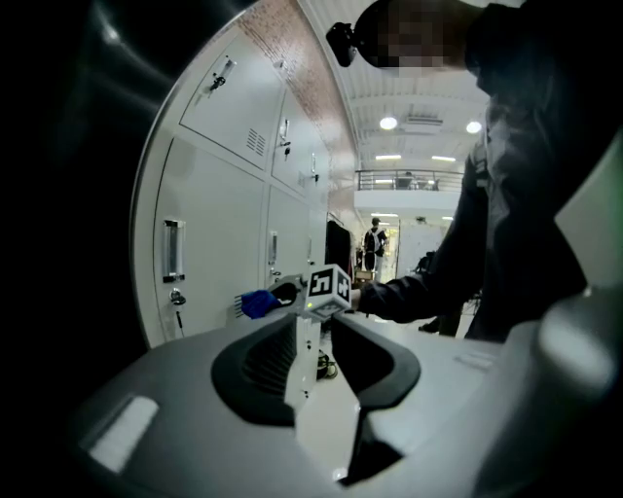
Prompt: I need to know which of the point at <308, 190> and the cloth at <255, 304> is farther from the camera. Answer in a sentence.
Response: For the point at <308, 190> versus the cloth at <255, 304>, the deeper object is the point at <308, 190>.

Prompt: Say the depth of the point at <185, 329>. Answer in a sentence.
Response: The distance from the camera to the point at <185, 329> is 21.4 cm.

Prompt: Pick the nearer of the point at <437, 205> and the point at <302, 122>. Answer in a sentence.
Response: Between the point at <302, 122> and the point at <437, 205>, the nearer to the camera turns out to be the point at <302, 122>.

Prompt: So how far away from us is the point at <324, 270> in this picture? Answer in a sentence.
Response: The range from the camera to the point at <324, 270> is 28.0 cm.

